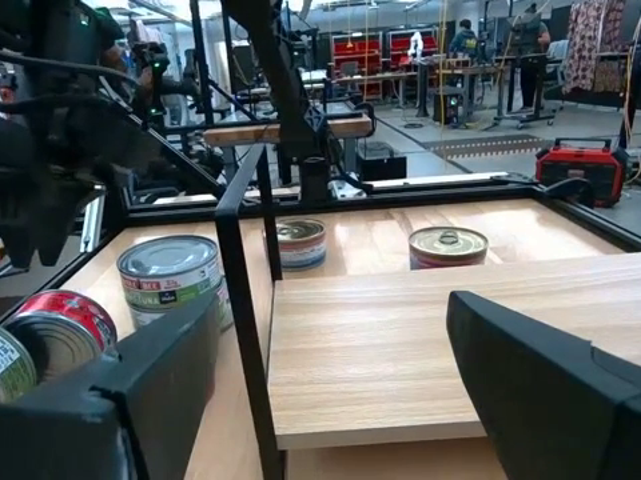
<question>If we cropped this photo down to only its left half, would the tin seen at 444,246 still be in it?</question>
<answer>no</answer>
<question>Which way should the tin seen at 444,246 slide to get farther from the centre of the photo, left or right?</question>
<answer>right</answer>
